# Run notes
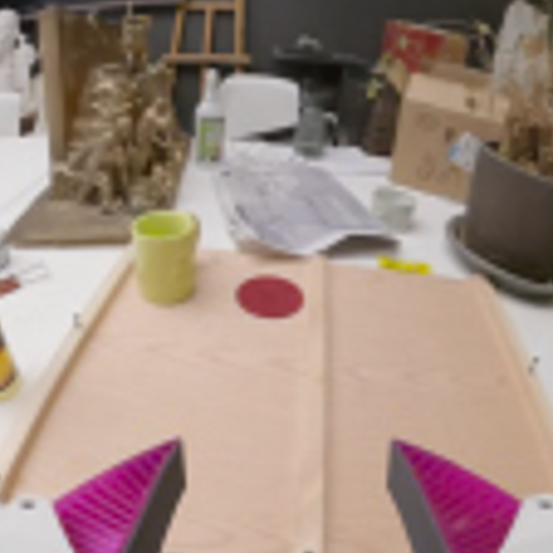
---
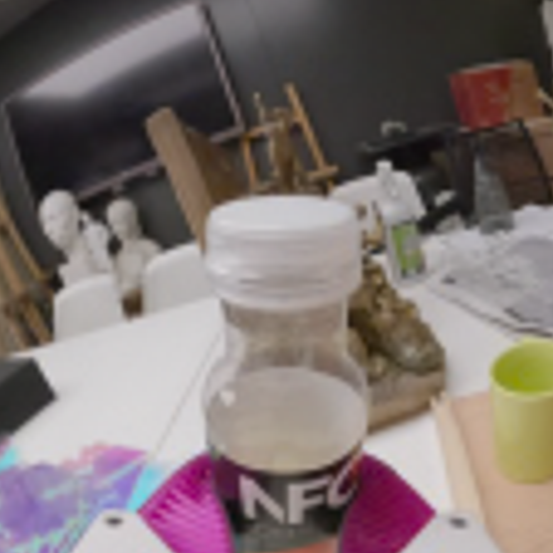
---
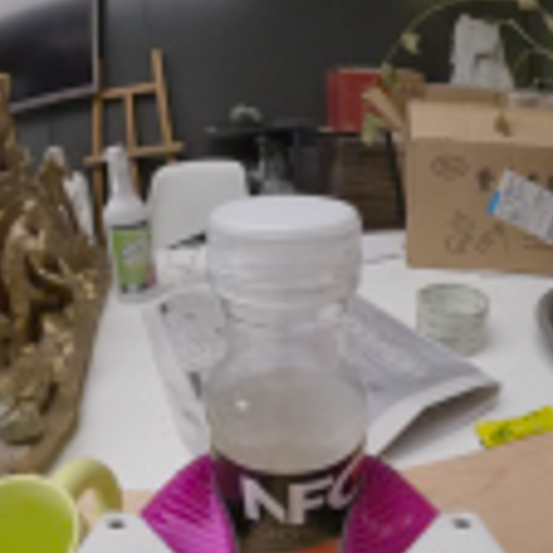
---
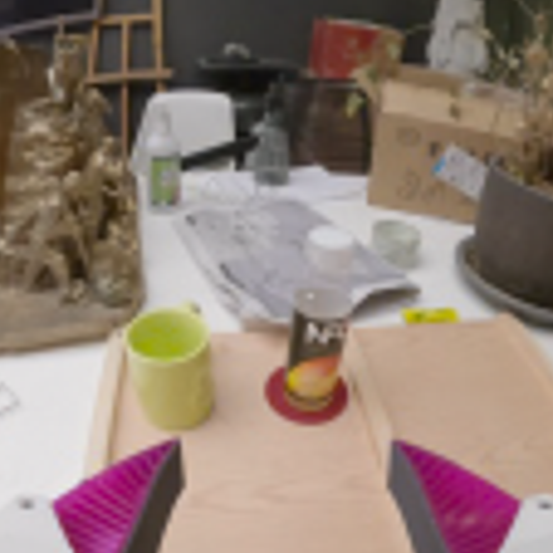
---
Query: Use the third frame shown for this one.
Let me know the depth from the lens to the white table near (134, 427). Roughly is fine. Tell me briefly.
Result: Roughly 0.36 m from the viewpoint.
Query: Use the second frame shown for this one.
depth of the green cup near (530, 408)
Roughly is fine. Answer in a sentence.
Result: I'd say 0.25 m.
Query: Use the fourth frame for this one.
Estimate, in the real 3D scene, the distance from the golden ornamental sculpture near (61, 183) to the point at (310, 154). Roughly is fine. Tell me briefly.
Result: Best guess: 1.78 m.
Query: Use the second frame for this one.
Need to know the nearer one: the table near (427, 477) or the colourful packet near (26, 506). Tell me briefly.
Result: Should be the table.
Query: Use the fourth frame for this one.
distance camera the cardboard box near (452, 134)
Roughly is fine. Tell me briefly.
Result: 0.79 m from the camera.
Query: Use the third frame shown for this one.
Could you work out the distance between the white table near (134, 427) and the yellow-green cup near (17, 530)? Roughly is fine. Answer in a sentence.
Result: It's about 0.18 m.
